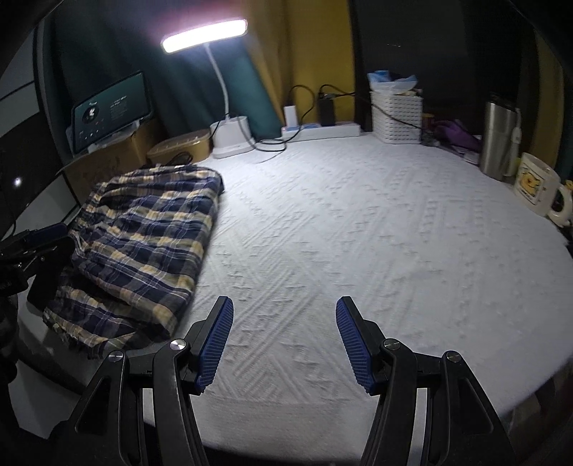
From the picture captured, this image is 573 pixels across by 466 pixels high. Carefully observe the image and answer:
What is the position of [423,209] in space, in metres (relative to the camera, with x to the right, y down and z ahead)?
(0.178, -0.045, 0.240)

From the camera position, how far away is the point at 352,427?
0.332 ft

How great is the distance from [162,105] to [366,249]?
0.61 m

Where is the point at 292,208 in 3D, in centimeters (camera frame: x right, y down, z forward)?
(1.1, -4.6, 27.7)

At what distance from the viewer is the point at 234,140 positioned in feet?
1.58

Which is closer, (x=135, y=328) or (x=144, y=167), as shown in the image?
(x=135, y=328)

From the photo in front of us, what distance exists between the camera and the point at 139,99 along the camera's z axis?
0.38 m

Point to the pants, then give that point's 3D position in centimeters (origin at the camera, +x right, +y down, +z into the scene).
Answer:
[143,247], at (-16.3, 0.4, 21.8)

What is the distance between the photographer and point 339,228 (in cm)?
23.8

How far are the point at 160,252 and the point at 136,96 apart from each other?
48.2 centimetres

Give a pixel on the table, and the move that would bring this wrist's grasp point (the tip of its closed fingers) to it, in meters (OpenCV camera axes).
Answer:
(358, 233), offset (0.079, -0.049, 0.099)

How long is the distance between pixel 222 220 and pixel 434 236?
0.26m

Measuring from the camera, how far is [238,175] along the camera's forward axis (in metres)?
0.38

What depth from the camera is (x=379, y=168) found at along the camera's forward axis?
1.090ft

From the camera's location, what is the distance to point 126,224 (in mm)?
244

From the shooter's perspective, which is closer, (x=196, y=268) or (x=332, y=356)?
(x=332, y=356)

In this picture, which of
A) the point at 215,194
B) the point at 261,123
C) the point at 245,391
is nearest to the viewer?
the point at 245,391

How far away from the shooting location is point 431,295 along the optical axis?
0.16 meters

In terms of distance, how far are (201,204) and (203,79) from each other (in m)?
0.37
